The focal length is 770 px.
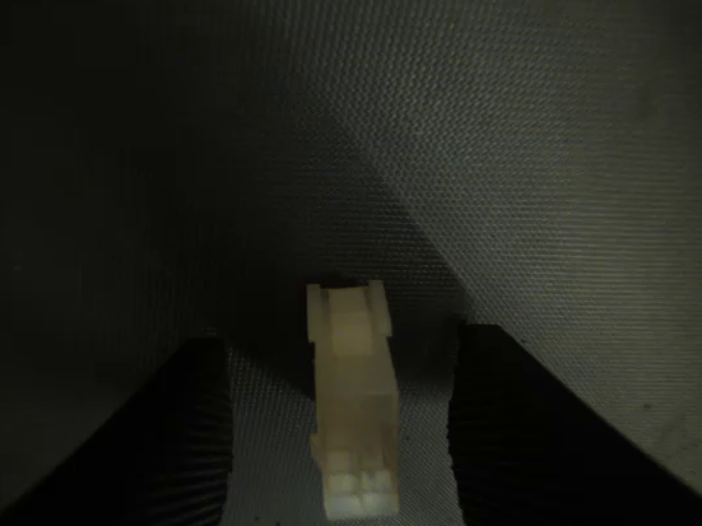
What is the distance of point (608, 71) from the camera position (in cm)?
12.3

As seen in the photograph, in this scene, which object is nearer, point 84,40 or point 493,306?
point 84,40

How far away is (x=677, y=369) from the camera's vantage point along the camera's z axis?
0.15 meters

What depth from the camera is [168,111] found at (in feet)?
0.39

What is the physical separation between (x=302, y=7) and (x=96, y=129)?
0.04m

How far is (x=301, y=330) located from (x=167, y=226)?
1.21 inches

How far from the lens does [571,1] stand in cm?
11.8

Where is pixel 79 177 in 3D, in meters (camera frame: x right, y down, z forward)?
(-0.043, -0.014, 0.124)

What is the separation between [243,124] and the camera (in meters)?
0.12

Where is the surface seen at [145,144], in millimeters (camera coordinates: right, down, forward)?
(-32, -19, 122)

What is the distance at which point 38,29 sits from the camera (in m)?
0.11

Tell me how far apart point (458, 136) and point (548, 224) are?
24 mm

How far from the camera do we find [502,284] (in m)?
0.14

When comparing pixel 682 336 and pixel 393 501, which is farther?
pixel 682 336

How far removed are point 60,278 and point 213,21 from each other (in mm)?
51

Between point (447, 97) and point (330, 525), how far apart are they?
0.09 metres

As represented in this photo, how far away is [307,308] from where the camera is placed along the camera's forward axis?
13.9 cm

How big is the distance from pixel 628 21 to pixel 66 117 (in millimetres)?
87

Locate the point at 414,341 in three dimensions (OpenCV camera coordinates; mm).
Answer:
(12, 15, 144)

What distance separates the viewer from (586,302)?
0.470 feet
